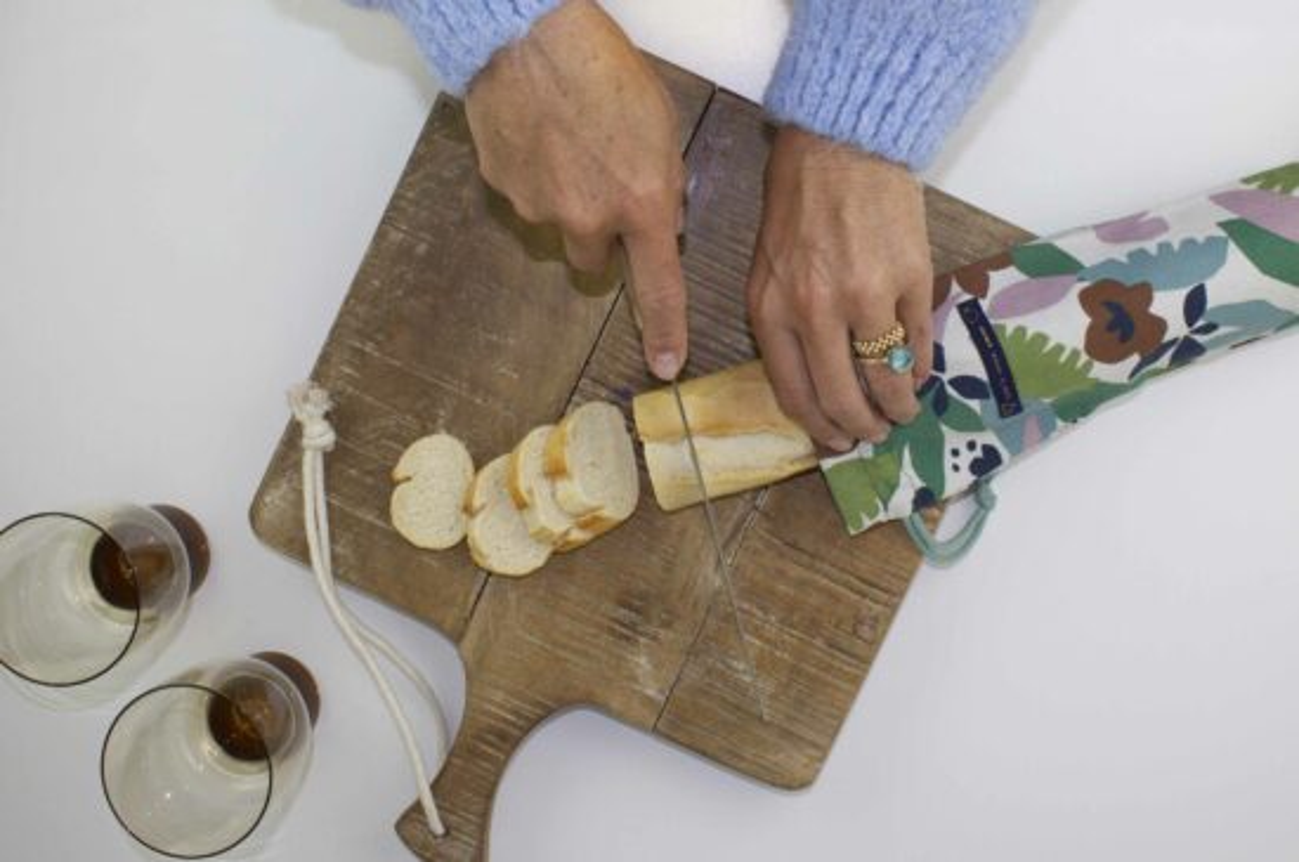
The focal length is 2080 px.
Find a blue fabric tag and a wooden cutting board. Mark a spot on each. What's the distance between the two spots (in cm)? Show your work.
Blue fabric tag: pixel (993, 360), depth: about 100.9 cm
Wooden cutting board: pixel (650, 575), depth: about 103.6 cm
Gap in the image plane: about 19.7 cm
Depth gap = 103.6 - 100.9 = 2.7 cm
Total distance = sqrt(gap in the image plane^2 + depth gap^2) = sqrt(19.7^2 + 2.7^2) = 19.9 cm
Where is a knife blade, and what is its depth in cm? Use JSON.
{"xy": [709, 511], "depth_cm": 102.1}
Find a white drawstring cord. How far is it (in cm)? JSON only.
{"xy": [341, 615], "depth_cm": 103.0}
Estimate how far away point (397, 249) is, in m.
1.048
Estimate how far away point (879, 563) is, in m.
1.037
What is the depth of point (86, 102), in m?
1.103
